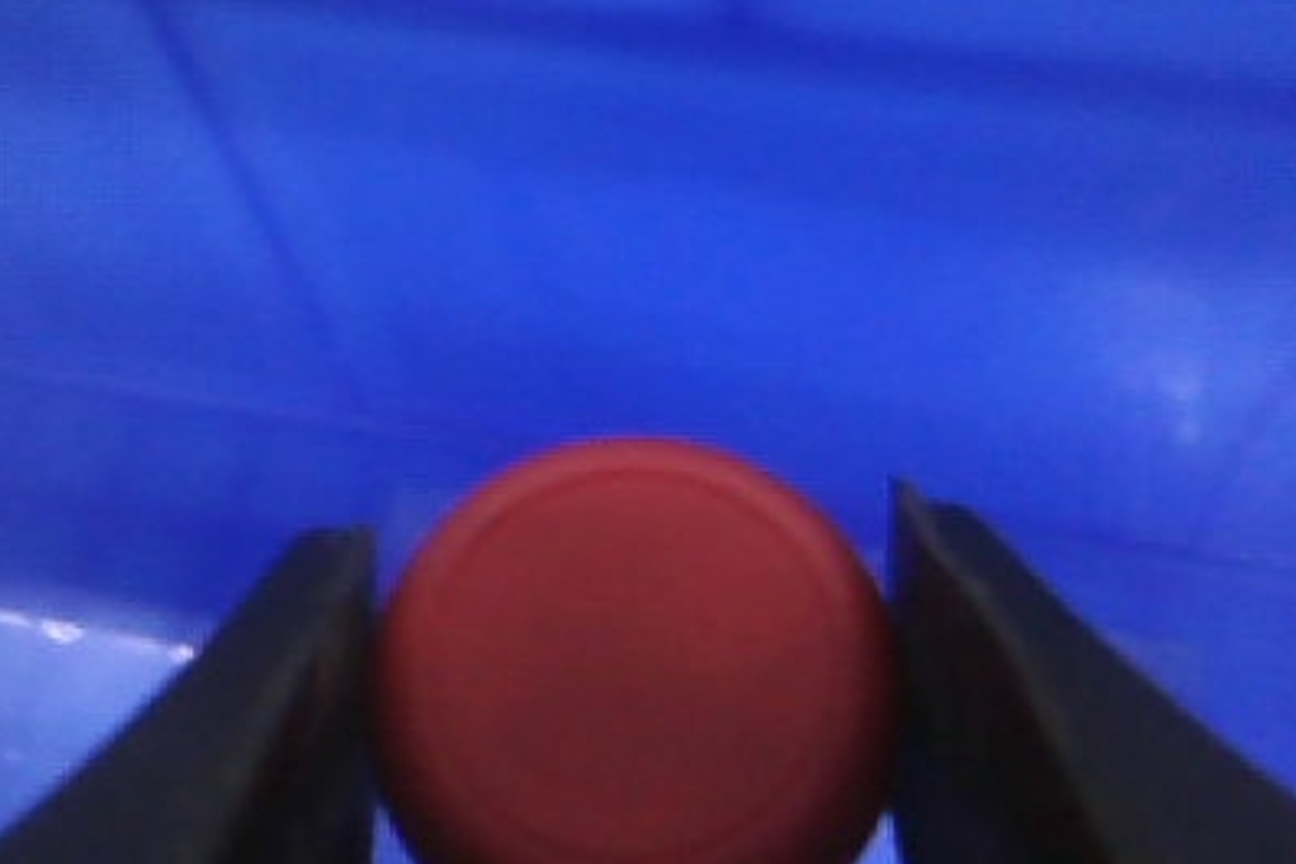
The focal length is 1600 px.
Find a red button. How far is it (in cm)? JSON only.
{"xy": [636, 688], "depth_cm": 10.5}
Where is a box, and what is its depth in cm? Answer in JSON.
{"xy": [613, 76], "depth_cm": 16.7}
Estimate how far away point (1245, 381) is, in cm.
19.1
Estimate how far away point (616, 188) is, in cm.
18.5
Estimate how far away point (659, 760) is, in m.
0.102
